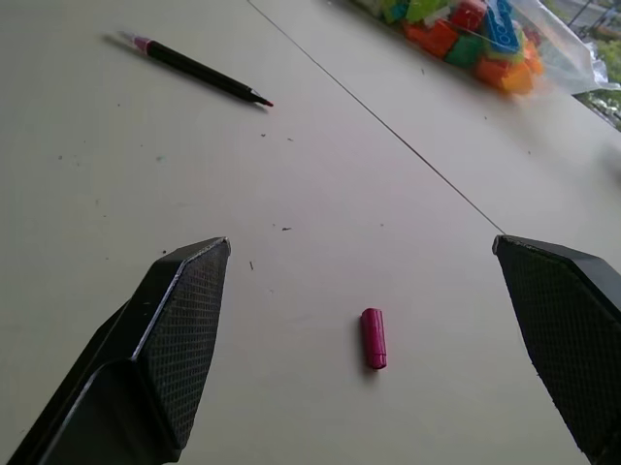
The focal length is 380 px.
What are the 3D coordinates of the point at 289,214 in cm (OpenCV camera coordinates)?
(-1.0, -1.1, 24.8)

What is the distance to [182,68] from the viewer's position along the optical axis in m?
0.299

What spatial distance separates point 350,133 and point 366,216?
0.094 m

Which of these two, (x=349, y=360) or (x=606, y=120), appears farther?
(x=606, y=120)

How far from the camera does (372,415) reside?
0.182 meters

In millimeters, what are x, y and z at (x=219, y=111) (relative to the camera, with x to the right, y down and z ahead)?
(-65, -90, 289)

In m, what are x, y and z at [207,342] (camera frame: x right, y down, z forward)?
(-0.022, 0.025, 0.086)

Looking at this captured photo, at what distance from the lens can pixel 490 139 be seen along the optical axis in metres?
0.409

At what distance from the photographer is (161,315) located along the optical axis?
64mm

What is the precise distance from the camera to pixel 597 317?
0.065 m

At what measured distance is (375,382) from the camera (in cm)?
19.3

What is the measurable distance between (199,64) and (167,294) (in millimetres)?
283

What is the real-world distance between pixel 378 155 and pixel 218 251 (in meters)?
0.255

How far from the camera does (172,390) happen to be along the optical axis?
0.215 feet

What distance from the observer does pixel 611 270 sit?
0.229 ft

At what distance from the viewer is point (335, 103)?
0.350m

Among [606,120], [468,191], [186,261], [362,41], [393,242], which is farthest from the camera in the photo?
[606,120]

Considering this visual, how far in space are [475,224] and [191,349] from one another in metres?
0.286

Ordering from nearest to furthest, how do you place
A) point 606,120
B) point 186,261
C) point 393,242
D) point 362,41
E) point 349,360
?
point 186,261 < point 349,360 < point 393,242 < point 362,41 < point 606,120

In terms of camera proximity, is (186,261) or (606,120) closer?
(186,261)

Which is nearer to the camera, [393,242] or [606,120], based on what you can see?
[393,242]

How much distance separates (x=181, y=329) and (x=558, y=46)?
601 millimetres
